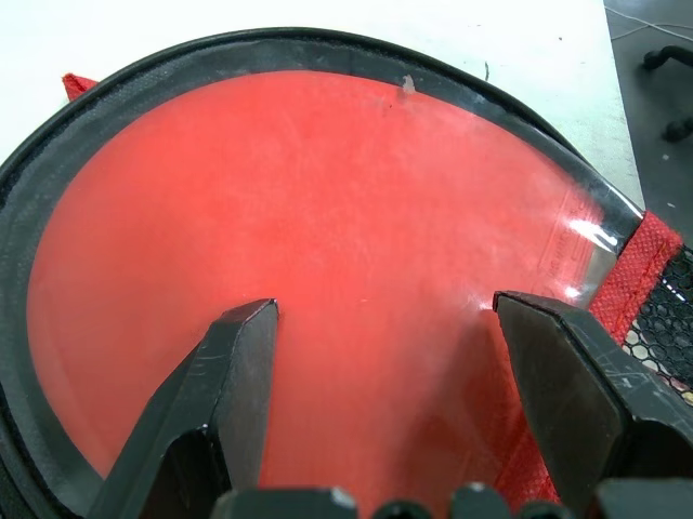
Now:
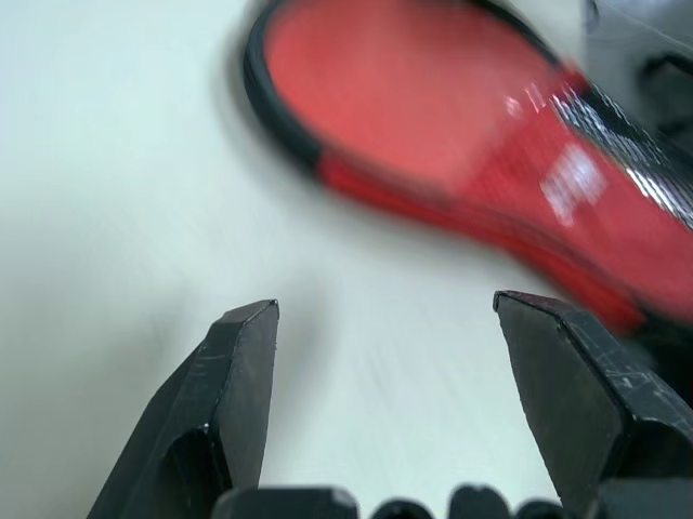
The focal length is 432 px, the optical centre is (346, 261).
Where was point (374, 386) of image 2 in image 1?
out of view
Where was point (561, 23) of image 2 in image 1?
[603, 65]
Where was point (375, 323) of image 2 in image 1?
out of view
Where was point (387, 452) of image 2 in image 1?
out of view
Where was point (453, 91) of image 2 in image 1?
[445, 236]
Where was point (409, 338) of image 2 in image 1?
out of view
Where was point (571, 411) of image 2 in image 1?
on the gripper
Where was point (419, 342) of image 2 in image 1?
out of view
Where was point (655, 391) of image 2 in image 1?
on the gripper
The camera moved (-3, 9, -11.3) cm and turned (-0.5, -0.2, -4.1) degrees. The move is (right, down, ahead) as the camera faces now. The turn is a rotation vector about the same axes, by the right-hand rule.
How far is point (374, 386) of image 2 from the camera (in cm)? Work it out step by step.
Same point in image 1: out of view, so can't triangulate
Estimated depth ≈ 17.3 cm
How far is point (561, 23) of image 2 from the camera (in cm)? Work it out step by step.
Same point in image 1: (603, 65)
Lens distortion: small
Without the rotation = (603, 65) rotated by (0.5, 0.2, 4.1) degrees = (620, 79)
Shift in x = 620 - 561 = 59 px
Pixels from centre = 620 - 346 = 274 px
Depth = (focal length * move right - pixels from centre * move ahead) / shift = (432 * (-3) - 274 * (-11.3)) / 59 = (-1296 - (-3096.2)) / 59 = 1800.2 / 59 = 30.5 cm
